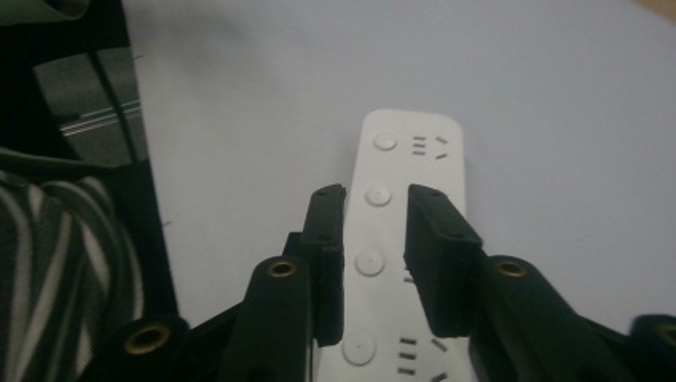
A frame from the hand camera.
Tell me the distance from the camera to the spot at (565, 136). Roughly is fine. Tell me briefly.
The depth of the spot at (565, 136) is 0.27 m.
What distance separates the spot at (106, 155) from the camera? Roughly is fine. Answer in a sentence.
From where the picture was taken, the spot at (106, 155) is about 1.20 m away.
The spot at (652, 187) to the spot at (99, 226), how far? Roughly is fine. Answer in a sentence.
The segment joining the spot at (652, 187) and the spot at (99, 226) has a length of 0.42 m.
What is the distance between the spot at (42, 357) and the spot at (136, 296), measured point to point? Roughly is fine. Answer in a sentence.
The distance separating the spot at (42, 357) and the spot at (136, 296) is roughly 0.06 m.
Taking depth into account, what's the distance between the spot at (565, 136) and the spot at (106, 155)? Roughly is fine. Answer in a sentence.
Taking depth into account, the spot at (565, 136) and the spot at (106, 155) are 1.35 m apart.
